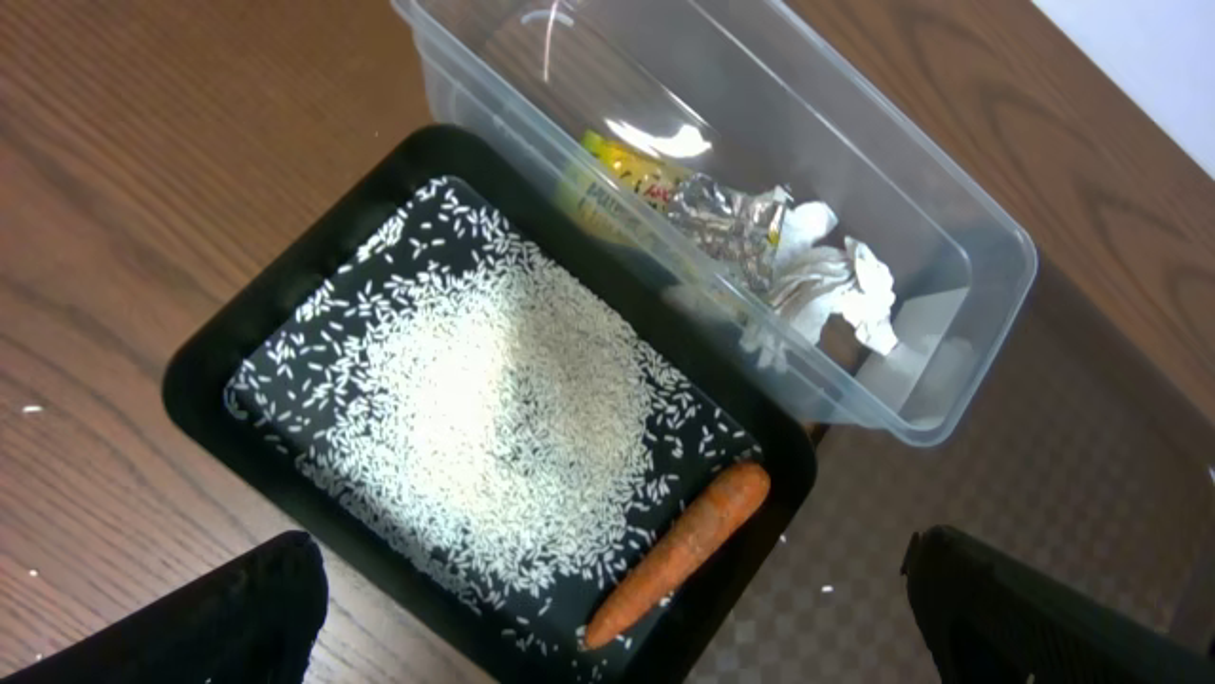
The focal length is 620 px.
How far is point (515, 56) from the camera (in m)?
0.359
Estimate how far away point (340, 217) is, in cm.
29.7
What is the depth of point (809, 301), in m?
0.339
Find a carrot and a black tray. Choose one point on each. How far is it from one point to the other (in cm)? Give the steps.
Carrot: pixel (731, 496), depth ≈ 32.3 cm
Black tray: pixel (441, 152), depth ≈ 32.2 cm
Gap across the image ≈ 23.5 cm
Depth gap = 32.3 - 32.2 = 0.1 cm
Straight-line distance = sqrt(gap across the image^2 + depth gap^2) = sqrt(23.5^2 + 0.1^2) = 23.5 cm
